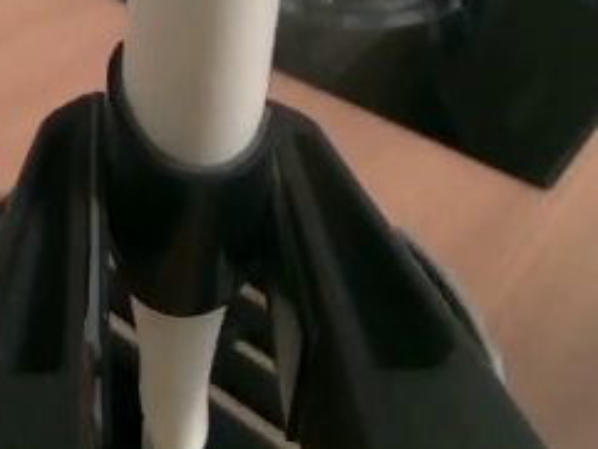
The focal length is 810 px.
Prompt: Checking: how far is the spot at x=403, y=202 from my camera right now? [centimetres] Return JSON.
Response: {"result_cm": 52.8}

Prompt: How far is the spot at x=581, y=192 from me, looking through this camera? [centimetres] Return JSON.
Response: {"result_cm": 56.3}

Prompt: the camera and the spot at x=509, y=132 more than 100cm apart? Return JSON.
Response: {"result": false}

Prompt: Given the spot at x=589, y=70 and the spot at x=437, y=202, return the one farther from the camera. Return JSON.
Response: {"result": "spot at x=589, y=70"}

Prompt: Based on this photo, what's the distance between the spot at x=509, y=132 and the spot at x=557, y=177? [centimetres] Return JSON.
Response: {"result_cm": 5.0}

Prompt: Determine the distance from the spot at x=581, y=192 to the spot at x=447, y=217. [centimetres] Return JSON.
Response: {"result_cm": 9.7}

